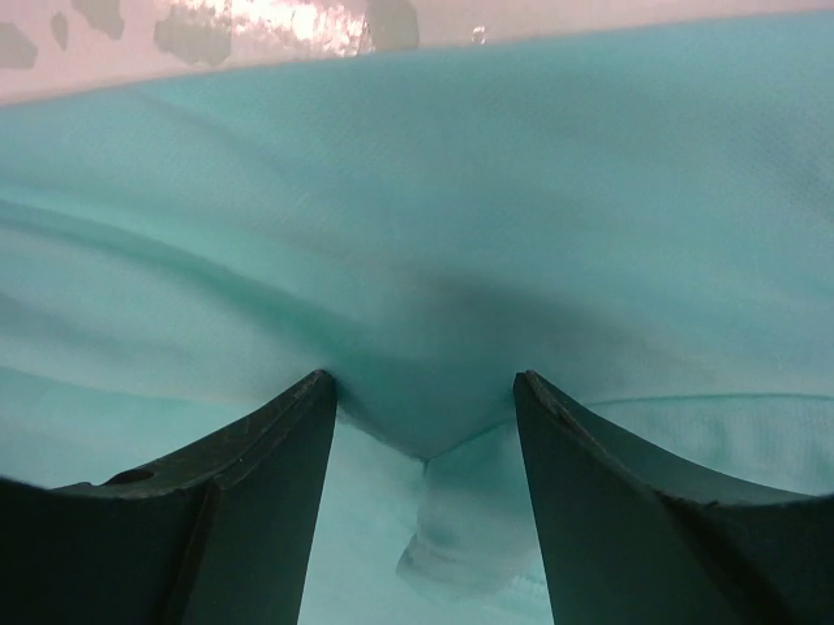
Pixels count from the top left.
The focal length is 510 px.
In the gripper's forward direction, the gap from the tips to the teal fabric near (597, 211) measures 2.7 cm.
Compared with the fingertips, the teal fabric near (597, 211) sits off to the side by 4.6 cm right.
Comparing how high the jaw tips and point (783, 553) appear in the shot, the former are higher.
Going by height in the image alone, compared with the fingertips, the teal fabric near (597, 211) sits higher.
